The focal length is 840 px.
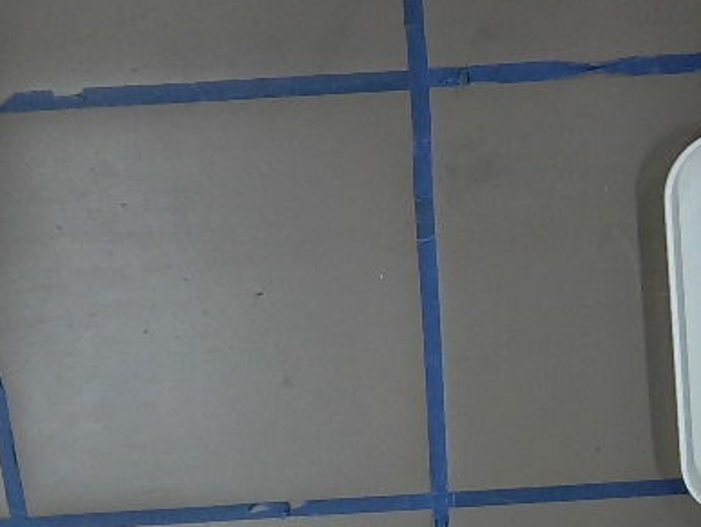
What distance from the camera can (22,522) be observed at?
1.649 feet

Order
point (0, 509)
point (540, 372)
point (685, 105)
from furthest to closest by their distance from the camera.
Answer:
point (0, 509) → point (540, 372) → point (685, 105)

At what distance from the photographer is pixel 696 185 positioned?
0.437m

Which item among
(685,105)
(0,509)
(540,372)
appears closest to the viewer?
(685,105)

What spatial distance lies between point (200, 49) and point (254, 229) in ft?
0.312

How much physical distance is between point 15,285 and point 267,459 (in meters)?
0.167

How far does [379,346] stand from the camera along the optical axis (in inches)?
18.44

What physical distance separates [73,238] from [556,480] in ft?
0.986

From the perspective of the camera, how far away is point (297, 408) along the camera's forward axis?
0.478 metres

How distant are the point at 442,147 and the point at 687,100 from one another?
0.429 feet

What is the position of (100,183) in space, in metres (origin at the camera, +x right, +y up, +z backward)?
(-0.131, 0.042, -0.463)

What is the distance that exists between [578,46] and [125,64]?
233mm

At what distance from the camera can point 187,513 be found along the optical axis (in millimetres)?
494

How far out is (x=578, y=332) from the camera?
458mm

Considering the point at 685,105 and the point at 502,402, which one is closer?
the point at 685,105

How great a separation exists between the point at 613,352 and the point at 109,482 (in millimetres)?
297

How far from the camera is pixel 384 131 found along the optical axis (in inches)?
17.63

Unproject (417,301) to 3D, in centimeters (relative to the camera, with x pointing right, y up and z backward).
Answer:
(3.7, -2.1, -46.2)

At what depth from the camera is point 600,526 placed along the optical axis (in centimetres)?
47.7

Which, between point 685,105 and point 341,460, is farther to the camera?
point 341,460

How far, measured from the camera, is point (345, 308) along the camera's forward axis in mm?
466

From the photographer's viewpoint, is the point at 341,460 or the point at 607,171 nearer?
the point at 607,171

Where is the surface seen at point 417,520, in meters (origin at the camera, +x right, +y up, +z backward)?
(0.039, -0.150, -0.484)
